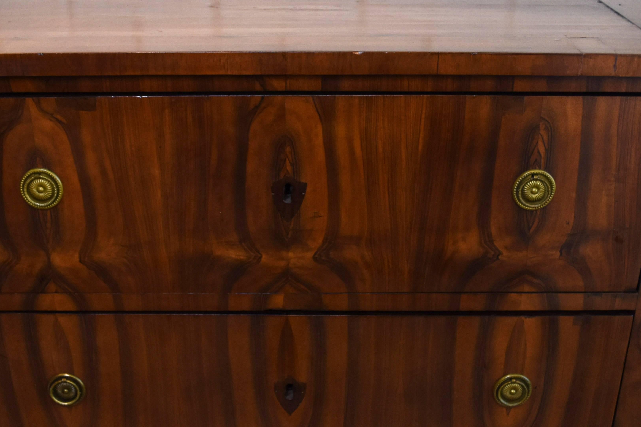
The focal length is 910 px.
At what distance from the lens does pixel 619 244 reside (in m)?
0.95

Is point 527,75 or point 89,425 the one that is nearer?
point 527,75

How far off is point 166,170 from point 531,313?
415 mm

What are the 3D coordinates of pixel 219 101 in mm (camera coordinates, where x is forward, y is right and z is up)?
(867, -96, 107)

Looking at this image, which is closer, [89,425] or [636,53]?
[636,53]

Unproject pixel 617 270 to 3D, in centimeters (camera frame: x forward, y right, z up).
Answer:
(97, 31, -6)

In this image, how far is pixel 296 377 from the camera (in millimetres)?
1010

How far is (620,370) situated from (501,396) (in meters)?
0.13

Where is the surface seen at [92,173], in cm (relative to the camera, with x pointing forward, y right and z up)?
(89, -22, 4)

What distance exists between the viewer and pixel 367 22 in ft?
3.20

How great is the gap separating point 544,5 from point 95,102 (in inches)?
21.4

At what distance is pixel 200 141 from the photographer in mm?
884

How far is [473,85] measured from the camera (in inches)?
34.5

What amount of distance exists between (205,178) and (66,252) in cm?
17

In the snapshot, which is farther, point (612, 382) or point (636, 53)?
point (612, 382)

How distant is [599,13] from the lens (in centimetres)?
105

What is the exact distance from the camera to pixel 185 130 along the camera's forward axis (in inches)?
34.6

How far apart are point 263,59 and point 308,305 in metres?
0.28

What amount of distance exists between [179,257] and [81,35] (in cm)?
24

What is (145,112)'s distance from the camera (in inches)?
34.2

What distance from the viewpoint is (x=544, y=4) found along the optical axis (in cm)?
109
